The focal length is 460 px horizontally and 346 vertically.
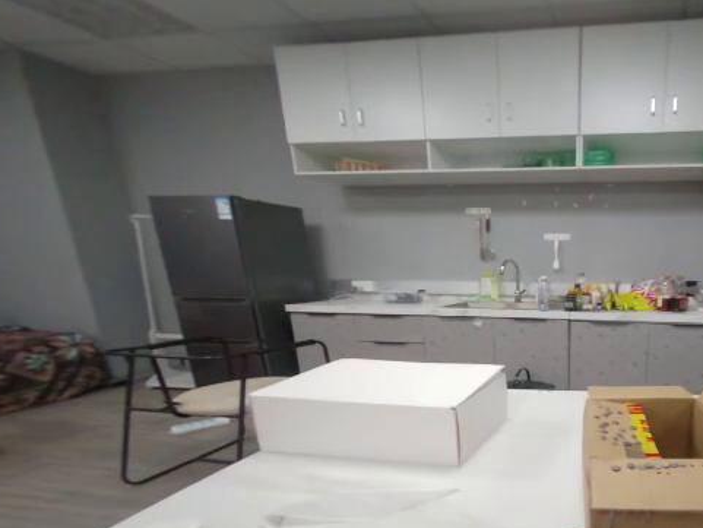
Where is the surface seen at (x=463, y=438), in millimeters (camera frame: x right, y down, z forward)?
(137, 340, 659)

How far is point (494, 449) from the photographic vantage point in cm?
68.4

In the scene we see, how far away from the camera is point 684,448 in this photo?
0.475m

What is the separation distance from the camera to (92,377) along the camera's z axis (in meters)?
4.940

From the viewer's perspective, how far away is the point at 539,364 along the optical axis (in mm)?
2264

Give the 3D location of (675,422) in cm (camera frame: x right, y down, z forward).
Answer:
(39.4, 26.9, 47.9)

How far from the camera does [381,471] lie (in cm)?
68.8

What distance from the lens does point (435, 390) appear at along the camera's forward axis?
0.709 m

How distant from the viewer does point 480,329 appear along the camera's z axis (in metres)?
2.424

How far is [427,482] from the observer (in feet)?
2.020

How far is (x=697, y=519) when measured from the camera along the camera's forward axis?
30.6 cm
